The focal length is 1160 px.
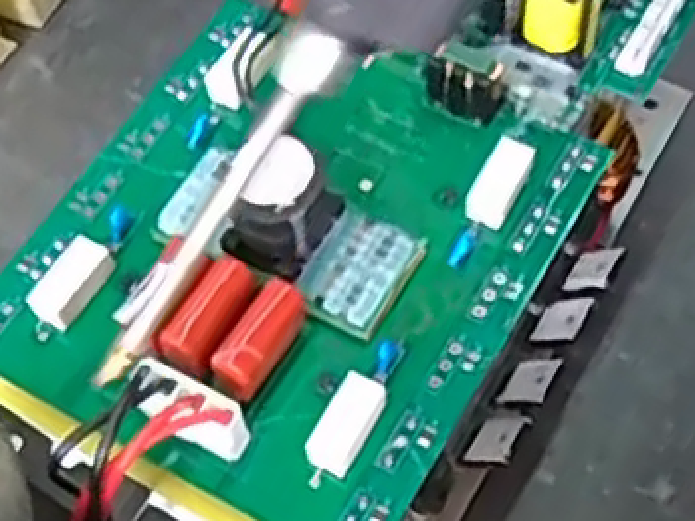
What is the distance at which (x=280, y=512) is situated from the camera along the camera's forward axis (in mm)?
271

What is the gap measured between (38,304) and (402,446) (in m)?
0.10

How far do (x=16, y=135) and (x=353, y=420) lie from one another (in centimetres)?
25.0

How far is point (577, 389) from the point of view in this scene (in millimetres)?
392

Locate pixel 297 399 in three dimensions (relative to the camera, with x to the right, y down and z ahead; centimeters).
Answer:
(-1.2, 3.4, 28.7)

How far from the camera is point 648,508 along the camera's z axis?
366 millimetres

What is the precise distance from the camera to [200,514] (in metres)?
0.28

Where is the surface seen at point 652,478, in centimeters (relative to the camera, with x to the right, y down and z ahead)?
(9.8, 7.0, 37.1)

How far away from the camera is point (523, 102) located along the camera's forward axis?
33.0cm

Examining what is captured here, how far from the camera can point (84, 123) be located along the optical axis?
46.8cm

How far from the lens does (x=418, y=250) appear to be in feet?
0.99

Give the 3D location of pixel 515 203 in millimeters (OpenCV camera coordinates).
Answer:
(45, -15, 312)

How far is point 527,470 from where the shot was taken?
37.8cm

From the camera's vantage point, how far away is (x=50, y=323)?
0.985ft

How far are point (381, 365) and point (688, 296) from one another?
0.526 ft

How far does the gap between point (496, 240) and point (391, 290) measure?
3.3cm

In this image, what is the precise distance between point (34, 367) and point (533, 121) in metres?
0.15
